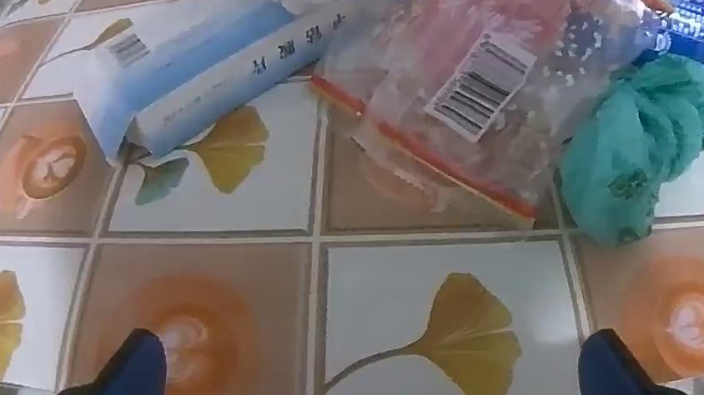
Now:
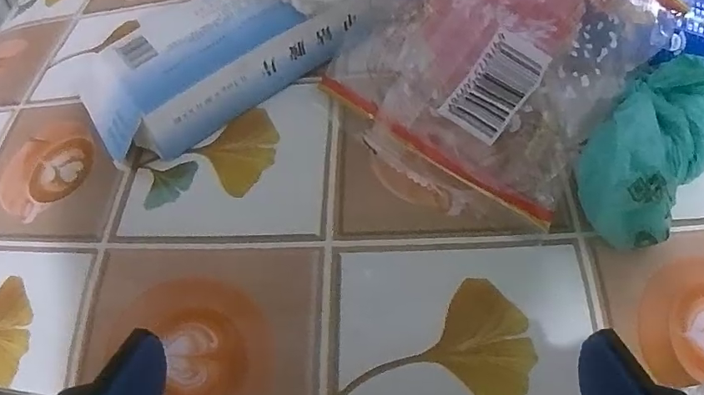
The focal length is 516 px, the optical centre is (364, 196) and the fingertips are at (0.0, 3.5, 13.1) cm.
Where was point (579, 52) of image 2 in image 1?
[563, 52]
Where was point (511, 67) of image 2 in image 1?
[497, 67]
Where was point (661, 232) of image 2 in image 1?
[642, 228]
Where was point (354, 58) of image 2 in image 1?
[342, 58]
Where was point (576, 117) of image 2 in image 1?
[560, 116]
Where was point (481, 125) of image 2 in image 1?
[467, 123]
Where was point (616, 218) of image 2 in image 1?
[598, 215]
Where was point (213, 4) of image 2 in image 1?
[203, 4]
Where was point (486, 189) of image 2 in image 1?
[471, 186]
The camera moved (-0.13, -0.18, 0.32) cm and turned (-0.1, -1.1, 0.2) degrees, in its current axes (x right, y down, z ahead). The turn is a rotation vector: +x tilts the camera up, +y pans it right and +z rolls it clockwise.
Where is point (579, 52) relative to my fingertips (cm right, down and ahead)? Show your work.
Match in image 1: (563, 52)
Lens distortion: too large to triangulate
Estimated depth ≈ 18.9 cm
Right of the camera ≈ 8.6 cm
Down from the camera ≈ -5.8 cm
From the fingertips = (right, down, depth) - fingertips = (8.6, -5.8, 18.9) - (0.0, 3.5, 13.1) = (8.6, -9.3, 5.8) cm
Between the fingers? no
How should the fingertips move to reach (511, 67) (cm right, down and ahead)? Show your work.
Match in image 1: (497, 67)
Lens distortion: small
With the camera's turn undone = (497, 67) rotated by (0.1, 1.1, -0.2) degrees = (507, 65)
Disparity in x = 507 - 511 = -4 px, too small to triangulate
Estimated depth ≈ 19.6 cm
Right of the camera ≈ 5.9 cm
Down from the camera ≈ -5.1 cm
From the fingertips = (right, down, depth) - fingertips = (5.9, -5.1, 19.6) - (0.0, 3.5, 13.1) = (5.9, -8.6, 6.5) cm
Between the fingers? no
